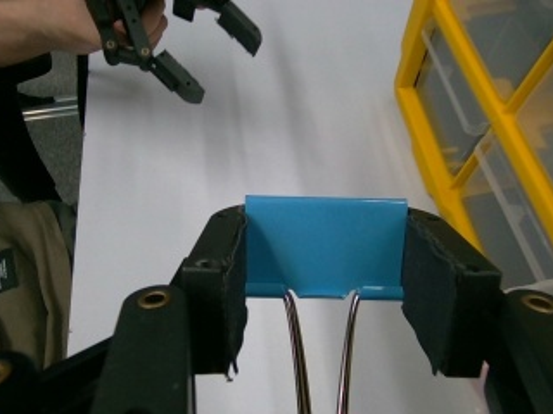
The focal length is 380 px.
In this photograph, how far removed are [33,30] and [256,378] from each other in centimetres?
34.3

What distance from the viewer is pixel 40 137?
117.5 centimetres

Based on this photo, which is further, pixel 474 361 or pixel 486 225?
pixel 486 225

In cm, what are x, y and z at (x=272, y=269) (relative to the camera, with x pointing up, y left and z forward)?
(-1.5, 0.1, 8.7)

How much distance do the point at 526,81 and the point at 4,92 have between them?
48.0 centimetres

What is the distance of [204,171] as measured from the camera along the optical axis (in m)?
0.367

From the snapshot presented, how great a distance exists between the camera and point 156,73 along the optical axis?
27.5 cm

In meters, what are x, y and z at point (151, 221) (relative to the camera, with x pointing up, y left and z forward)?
(-0.013, 0.113, 0.343)

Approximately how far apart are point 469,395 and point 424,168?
0.190 m

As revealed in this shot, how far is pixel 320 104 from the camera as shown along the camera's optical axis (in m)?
0.404

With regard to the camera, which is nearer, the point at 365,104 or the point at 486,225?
the point at 486,225

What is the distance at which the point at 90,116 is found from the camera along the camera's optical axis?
0.400 metres

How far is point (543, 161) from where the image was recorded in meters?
0.213

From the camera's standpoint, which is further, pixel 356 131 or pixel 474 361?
pixel 356 131

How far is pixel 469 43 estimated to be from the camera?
266 mm

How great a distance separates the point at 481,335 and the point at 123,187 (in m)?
0.349

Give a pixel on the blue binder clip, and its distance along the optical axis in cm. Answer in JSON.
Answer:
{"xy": [322, 244], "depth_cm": 8.5}

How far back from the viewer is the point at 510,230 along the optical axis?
251mm
